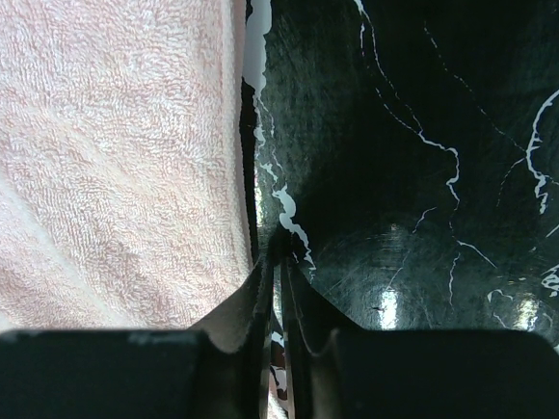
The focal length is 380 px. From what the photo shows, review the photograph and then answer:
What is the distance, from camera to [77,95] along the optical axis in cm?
12.6

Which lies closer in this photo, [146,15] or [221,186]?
[146,15]

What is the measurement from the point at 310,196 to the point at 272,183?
14 millimetres

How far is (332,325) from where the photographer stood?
0.269 feet

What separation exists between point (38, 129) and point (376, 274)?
13.5 cm

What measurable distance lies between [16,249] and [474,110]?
0.19 metres

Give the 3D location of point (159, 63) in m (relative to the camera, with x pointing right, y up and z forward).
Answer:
(-0.037, 0.045, 0.116)

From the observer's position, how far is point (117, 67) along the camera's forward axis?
0.12m

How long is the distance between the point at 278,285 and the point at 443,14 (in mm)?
107

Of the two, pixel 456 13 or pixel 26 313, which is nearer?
pixel 456 13

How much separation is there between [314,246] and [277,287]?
2.5 cm

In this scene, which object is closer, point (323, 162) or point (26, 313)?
point (323, 162)

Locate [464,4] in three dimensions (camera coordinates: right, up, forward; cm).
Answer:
(4.6, 5.1, 9.4)

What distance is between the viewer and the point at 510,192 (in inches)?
4.49

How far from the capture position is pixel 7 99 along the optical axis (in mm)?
131

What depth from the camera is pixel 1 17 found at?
118 mm

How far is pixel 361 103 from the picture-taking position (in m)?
0.11

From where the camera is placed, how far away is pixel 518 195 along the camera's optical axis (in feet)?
0.37

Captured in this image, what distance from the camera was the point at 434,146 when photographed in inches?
4.46

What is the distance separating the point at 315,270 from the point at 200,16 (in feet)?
0.32

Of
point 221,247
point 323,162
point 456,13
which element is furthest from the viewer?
point 221,247

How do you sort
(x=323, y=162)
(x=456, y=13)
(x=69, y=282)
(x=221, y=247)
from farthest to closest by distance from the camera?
(x=69, y=282) > (x=221, y=247) > (x=323, y=162) > (x=456, y=13)

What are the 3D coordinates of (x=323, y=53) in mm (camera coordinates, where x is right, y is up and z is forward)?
(12, 44, 108)
